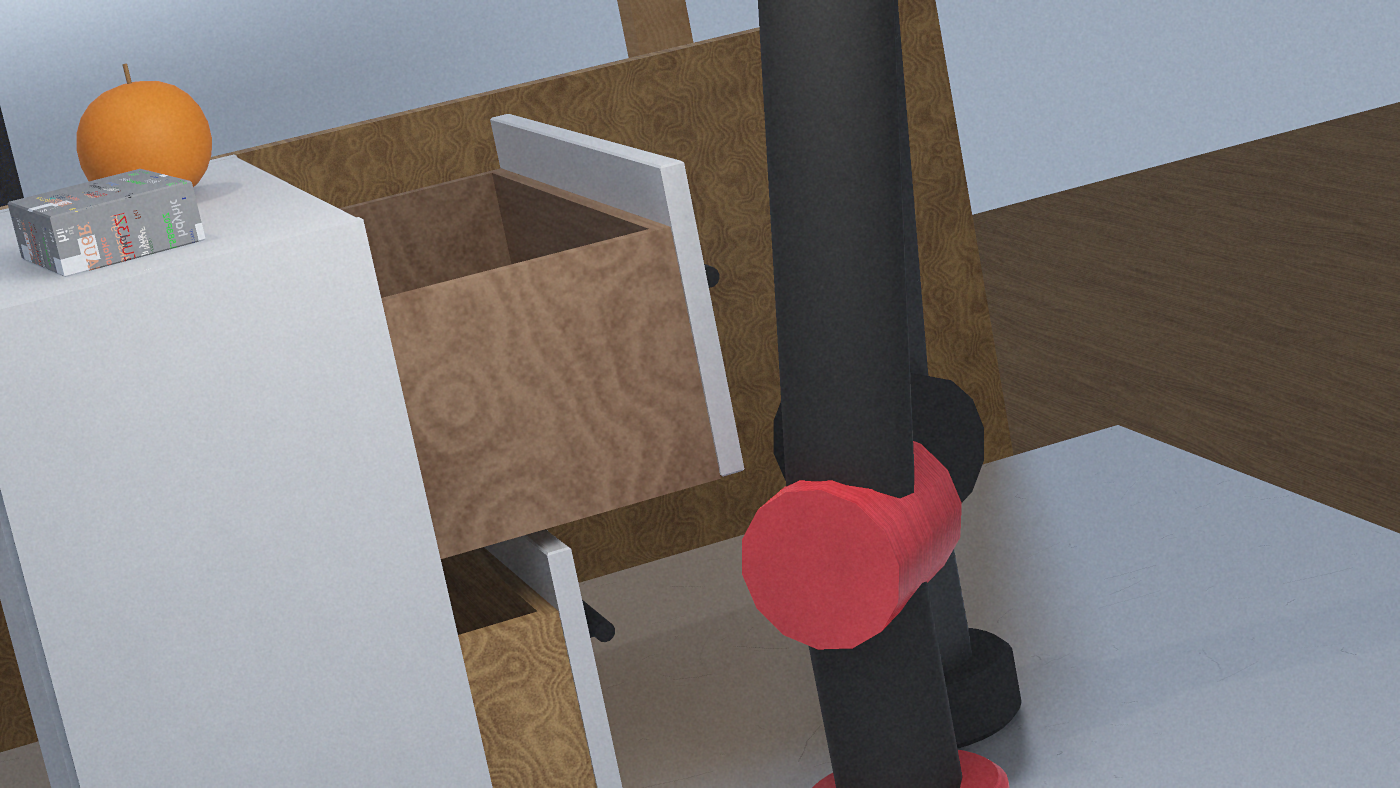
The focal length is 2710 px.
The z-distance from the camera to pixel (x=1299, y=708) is 1.35 meters.
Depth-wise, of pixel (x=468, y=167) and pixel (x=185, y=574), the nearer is pixel (x=185, y=574).
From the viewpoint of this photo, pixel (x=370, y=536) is 1.23 meters away.
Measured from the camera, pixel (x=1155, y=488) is 1.73 meters away.
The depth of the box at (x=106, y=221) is 1.22 meters.
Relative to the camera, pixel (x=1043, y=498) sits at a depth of 1.76 meters.
